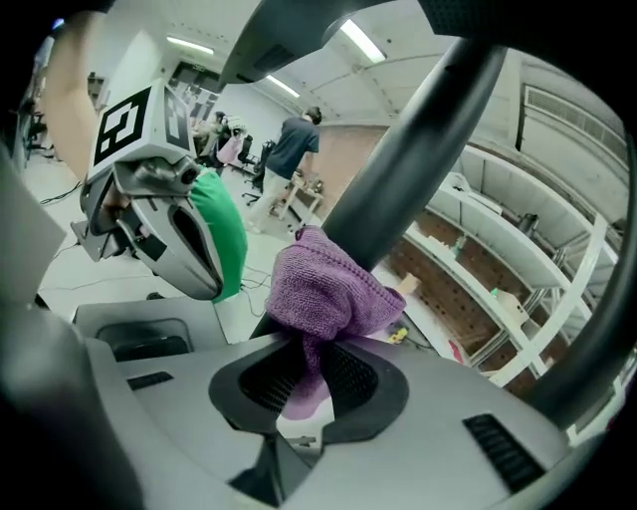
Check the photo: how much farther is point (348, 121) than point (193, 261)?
~2.56 m.

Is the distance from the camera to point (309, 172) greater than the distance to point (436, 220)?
Yes.

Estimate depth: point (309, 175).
~2.71 m.

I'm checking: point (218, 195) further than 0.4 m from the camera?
Yes.

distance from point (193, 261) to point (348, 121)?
~4.05 m.

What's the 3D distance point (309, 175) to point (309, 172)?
~0.09 m.

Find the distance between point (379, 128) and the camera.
~2.09 m.

